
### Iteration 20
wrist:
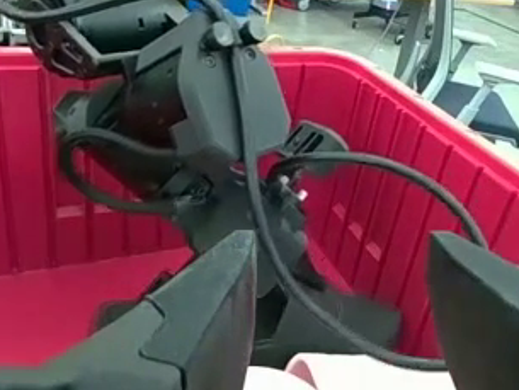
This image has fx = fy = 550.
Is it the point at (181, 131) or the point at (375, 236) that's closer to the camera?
The point at (181, 131).

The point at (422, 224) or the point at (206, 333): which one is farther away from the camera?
The point at (422, 224).

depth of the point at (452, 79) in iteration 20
Approx. 85.5 in.


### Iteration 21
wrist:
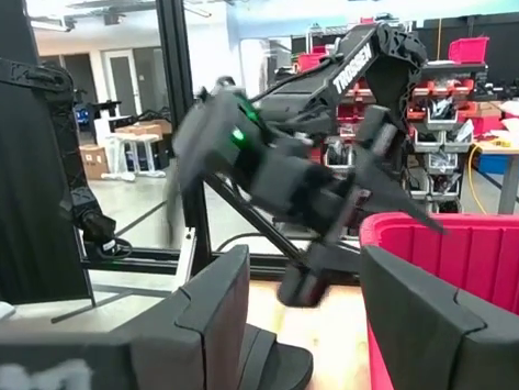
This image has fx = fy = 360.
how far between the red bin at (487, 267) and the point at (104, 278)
Approx. 92.4 in.

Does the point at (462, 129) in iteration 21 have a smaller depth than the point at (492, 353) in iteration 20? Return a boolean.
False

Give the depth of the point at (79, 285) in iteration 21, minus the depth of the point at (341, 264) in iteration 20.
56.8 in.

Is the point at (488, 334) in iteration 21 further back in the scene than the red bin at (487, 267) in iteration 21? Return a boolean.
False

